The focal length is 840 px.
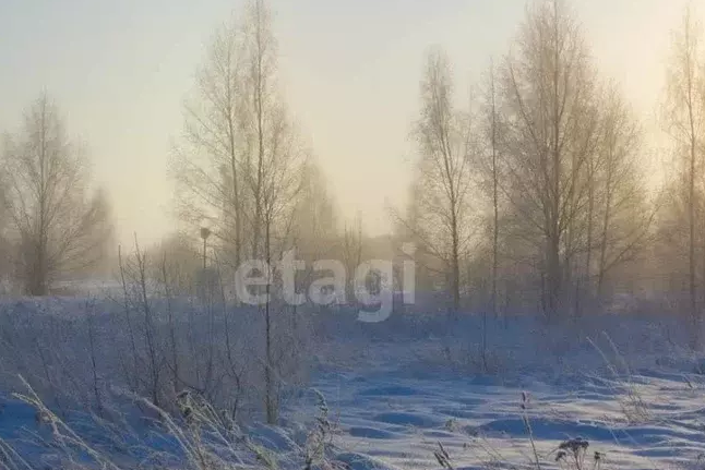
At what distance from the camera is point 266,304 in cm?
762

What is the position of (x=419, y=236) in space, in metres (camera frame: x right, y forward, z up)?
(1.88, 23.75, -0.04)

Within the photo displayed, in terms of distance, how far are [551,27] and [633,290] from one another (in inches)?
538

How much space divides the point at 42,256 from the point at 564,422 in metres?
22.6

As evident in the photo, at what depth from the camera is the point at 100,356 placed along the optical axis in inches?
315

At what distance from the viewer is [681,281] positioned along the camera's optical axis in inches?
999

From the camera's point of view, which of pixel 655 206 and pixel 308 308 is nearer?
pixel 308 308

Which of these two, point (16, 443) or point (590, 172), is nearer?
point (16, 443)

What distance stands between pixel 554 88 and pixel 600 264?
19.5ft

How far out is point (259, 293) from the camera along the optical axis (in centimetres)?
947

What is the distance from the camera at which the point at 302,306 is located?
1196cm

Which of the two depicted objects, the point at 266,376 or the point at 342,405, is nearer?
the point at 266,376

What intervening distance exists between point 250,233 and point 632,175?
1082 centimetres

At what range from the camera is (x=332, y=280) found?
82.2 feet

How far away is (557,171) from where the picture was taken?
65.2ft

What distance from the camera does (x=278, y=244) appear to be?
16993 mm

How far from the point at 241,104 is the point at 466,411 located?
11.3 metres

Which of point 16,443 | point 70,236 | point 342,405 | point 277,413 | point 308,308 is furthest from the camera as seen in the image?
point 70,236

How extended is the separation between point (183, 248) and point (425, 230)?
796 centimetres

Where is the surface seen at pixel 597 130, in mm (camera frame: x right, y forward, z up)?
(6029, 21094, 2565)

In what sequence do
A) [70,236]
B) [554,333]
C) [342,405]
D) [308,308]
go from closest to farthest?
[342,405] < [308,308] < [554,333] < [70,236]

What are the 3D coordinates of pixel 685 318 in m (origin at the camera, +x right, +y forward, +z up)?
(6.86, 17.46, -1.74)

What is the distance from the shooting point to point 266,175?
17772 millimetres
